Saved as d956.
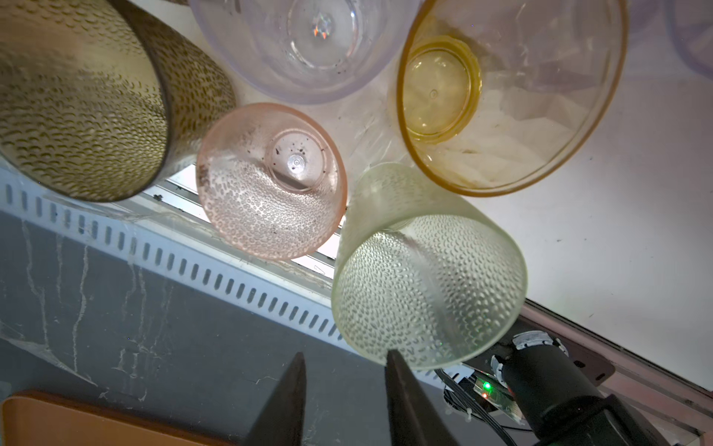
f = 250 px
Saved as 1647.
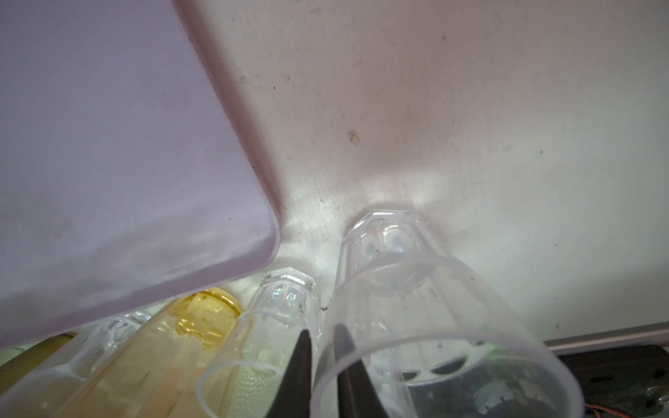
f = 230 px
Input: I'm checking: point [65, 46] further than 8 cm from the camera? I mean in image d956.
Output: yep
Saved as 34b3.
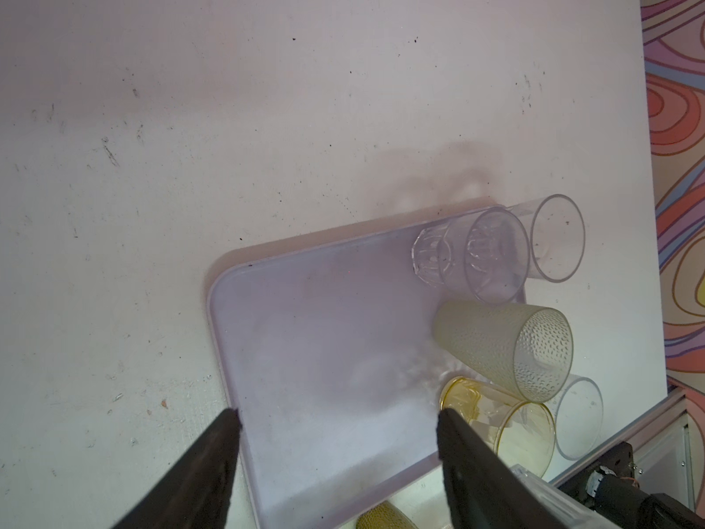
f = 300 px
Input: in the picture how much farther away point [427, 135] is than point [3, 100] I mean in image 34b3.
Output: 15.2 cm
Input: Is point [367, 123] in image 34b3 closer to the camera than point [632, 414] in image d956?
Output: nope
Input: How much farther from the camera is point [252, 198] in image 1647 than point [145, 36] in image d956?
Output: 5.9 cm
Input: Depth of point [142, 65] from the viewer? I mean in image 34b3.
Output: 23.0 cm
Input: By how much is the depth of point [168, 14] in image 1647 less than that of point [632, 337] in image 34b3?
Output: 43.1 cm
